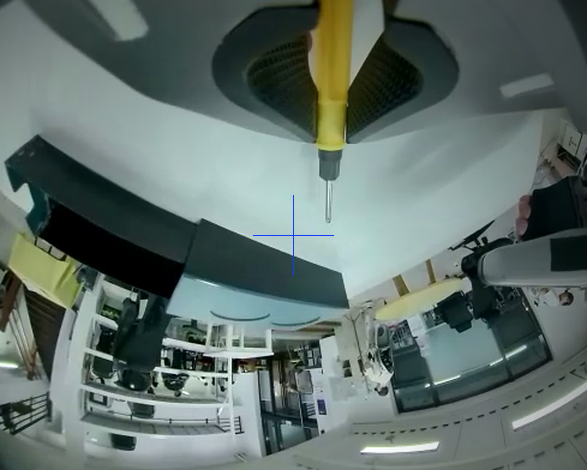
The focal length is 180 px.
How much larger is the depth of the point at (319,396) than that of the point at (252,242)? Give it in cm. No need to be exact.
382
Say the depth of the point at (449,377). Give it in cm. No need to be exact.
245
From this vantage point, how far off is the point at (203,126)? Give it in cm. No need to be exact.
13
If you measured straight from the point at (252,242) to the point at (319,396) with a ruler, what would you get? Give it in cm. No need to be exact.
590
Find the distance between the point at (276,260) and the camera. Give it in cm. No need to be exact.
24
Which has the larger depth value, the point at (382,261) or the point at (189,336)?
point at (189,336)
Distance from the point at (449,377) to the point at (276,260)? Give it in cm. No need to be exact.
507
